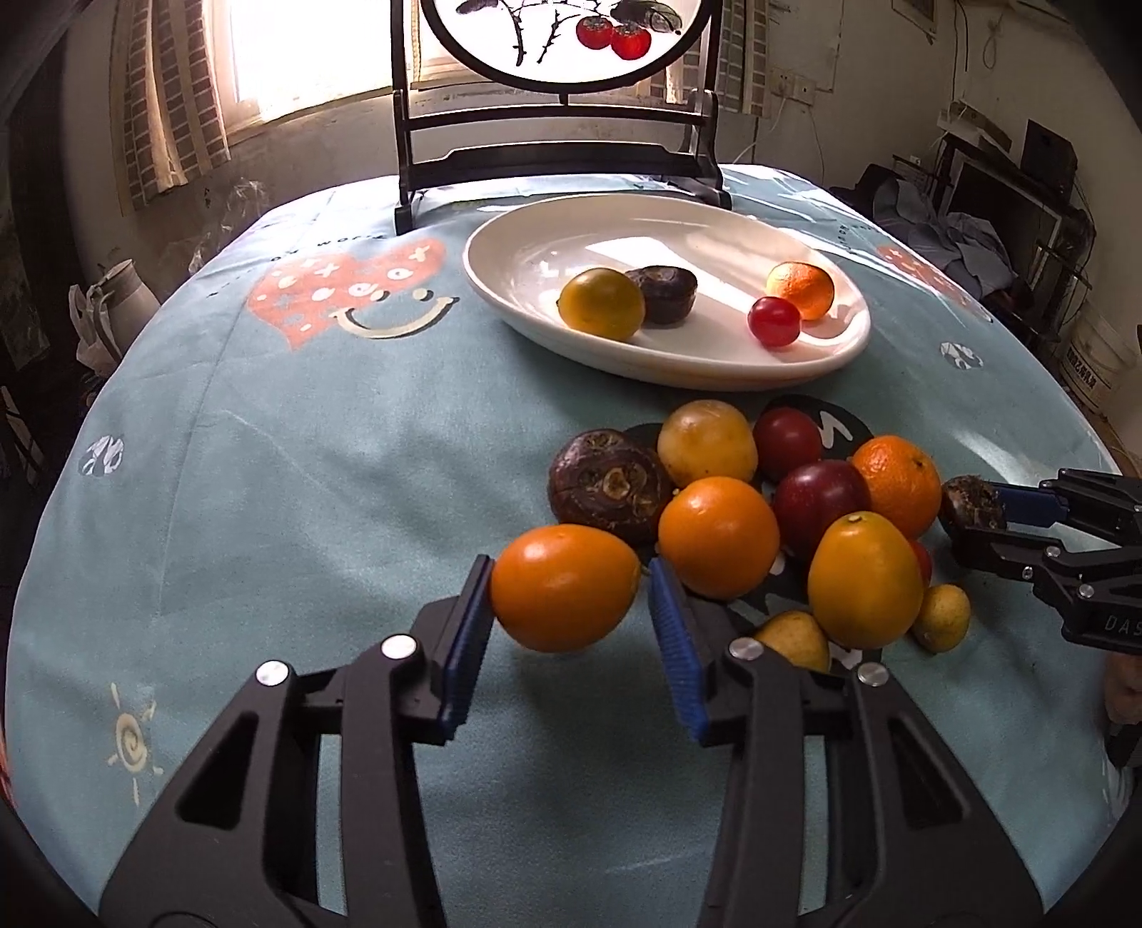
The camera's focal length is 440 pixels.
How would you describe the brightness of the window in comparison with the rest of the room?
The window is overexposed and appears almost pure white, whereas the rest of the room is considerably dimmer.

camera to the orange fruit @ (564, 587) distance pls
0.104 m

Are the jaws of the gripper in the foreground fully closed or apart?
The jaws are apart, with a gap between their blue tips.

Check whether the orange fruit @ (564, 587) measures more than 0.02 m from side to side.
yes

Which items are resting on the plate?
The plate holds a yellowish round fruit, a dark brown rounded item, a small red fruit and a small orange citrus fruit.

